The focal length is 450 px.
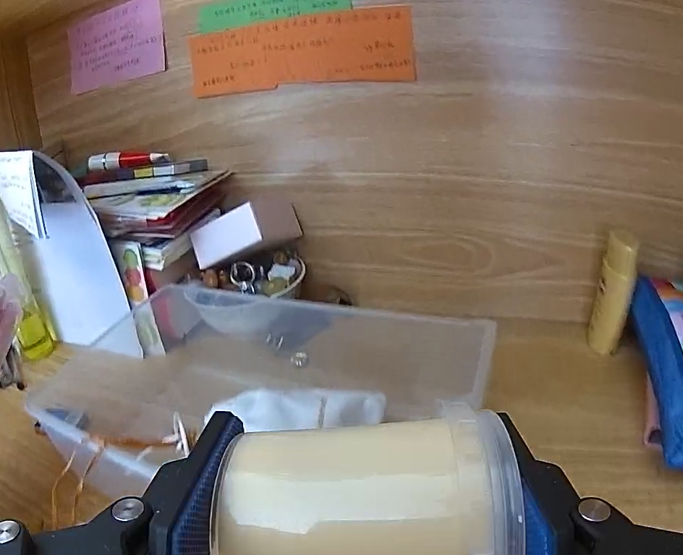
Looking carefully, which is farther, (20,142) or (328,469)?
(20,142)

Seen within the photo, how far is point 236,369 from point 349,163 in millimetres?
199

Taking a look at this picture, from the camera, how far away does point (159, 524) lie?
0.220 ft

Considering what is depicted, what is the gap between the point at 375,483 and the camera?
3.32 inches

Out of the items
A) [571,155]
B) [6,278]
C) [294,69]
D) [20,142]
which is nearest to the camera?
[6,278]

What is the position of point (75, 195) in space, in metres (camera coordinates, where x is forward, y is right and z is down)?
(0.310, -0.213, -0.069)

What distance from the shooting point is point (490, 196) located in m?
0.353

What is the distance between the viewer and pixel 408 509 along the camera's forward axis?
0.079 metres

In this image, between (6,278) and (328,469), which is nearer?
(328,469)

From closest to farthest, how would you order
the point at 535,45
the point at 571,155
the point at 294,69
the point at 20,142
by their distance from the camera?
the point at 535,45 → the point at 571,155 → the point at 294,69 → the point at 20,142

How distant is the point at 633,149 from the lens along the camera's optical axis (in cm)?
29.2

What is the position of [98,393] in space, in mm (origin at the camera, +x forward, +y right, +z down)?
(279, -175, 80)

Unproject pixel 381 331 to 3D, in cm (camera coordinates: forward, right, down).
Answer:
(28.3, 2.5, 3.4)

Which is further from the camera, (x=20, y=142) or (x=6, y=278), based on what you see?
(x=20, y=142)

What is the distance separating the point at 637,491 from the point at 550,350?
15.4 centimetres

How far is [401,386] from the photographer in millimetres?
300

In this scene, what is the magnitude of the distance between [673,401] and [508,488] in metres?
0.205

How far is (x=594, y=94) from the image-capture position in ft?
0.939

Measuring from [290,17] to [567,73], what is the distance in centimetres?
22.8

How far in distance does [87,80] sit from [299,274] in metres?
0.339

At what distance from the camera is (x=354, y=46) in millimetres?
331

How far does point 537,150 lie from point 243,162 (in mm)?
262

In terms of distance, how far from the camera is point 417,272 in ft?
1.322
